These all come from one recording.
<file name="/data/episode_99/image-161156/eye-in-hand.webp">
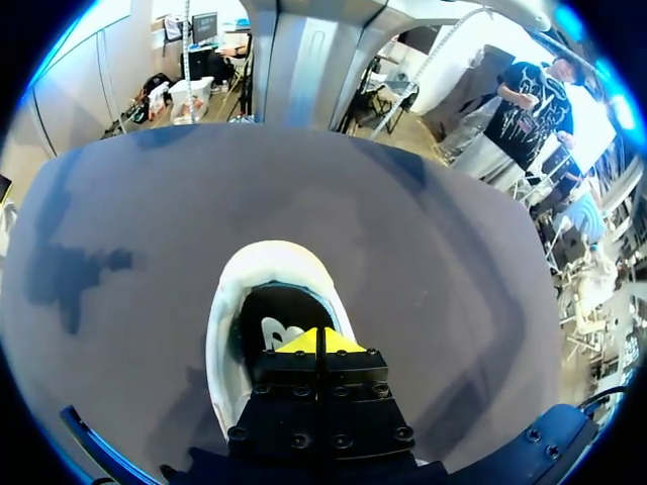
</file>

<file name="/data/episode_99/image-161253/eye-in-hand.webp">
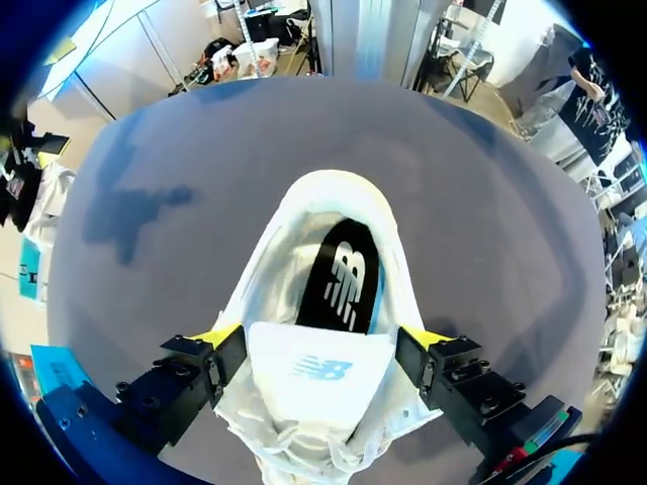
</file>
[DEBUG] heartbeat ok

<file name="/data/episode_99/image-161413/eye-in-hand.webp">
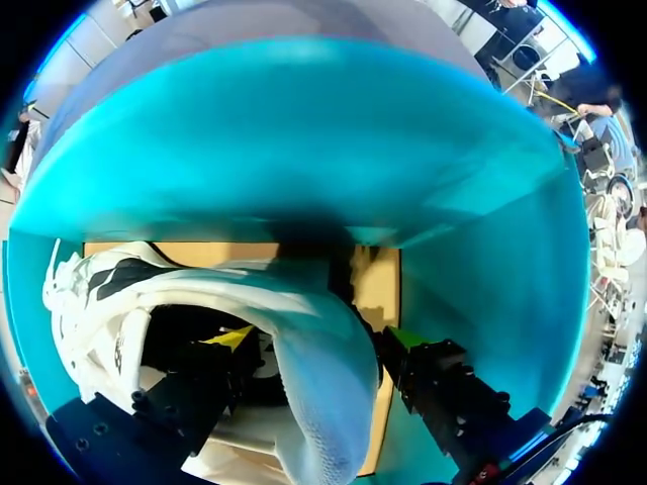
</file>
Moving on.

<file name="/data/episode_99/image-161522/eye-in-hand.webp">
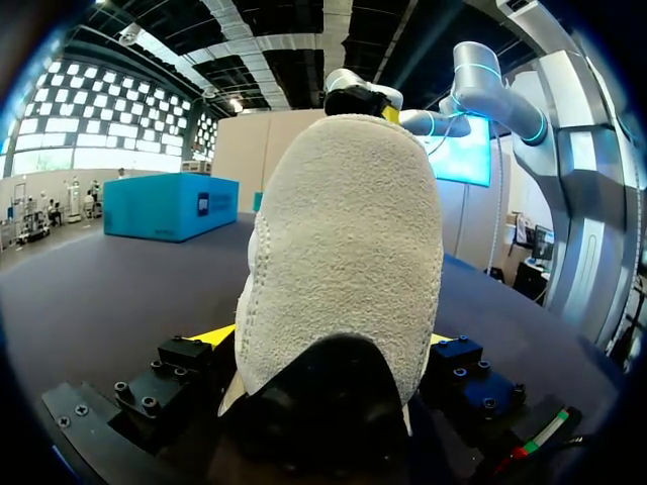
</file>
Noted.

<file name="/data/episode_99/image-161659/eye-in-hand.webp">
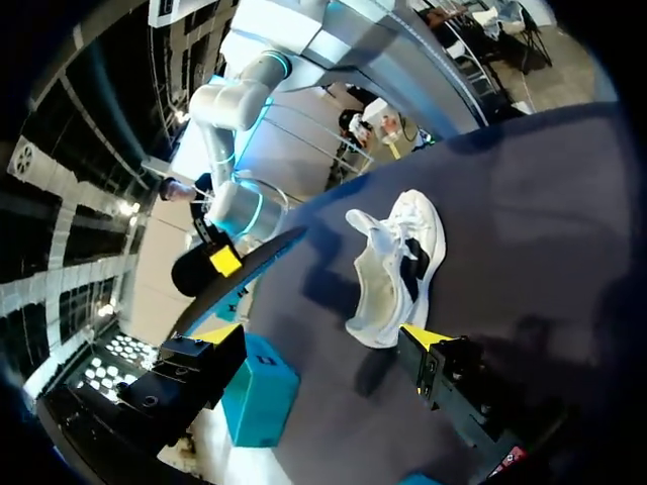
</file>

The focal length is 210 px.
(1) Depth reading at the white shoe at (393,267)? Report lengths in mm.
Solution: Somewhere near 284 millimetres.
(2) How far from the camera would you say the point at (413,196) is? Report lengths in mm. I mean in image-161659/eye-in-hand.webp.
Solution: The camera is 355 millimetres from the point at (413,196).
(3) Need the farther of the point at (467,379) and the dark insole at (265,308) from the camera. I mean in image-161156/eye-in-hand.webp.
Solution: The point at (467,379).
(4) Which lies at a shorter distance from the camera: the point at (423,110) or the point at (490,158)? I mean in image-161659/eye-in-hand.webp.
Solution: The point at (490,158) is closer.
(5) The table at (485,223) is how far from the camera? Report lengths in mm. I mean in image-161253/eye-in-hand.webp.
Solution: 202 millimetres, roughly.
